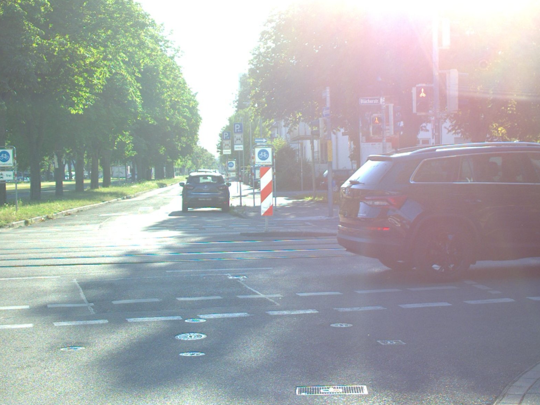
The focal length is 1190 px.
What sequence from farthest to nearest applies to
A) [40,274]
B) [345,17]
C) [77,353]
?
[345,17]
[40,274]
[77,353]

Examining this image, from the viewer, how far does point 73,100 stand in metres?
52.3

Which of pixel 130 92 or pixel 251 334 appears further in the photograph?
pixel 130 92

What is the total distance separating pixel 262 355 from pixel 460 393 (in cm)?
201

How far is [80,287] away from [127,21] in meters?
35.1

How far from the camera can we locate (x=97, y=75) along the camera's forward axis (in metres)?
54.1

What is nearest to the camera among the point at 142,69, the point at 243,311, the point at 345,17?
the point at 243,311

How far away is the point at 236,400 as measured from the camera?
310 inches

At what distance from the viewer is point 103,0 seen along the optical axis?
47.2 metres

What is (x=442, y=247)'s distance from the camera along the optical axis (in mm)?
14287

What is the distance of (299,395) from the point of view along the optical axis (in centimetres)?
822

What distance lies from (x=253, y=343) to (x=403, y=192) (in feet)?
14.8

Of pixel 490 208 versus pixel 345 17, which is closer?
pixel 490 208

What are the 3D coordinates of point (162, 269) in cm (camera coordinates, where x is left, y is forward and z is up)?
(150, 1659, -92)

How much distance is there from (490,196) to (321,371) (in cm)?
600

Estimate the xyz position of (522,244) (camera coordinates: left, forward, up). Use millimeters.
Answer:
(-3068, 14446, -508)

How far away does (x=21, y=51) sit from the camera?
37.2 metres

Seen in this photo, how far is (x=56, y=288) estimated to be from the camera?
48.1ft

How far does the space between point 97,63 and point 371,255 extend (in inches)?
1623

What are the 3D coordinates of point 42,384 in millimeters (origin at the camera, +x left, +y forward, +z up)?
(1648, 8604, -1310)

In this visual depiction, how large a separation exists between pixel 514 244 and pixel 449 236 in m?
0.85

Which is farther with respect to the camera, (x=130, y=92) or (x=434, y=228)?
(x=130, y=92)

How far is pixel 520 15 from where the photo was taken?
31.8 metres
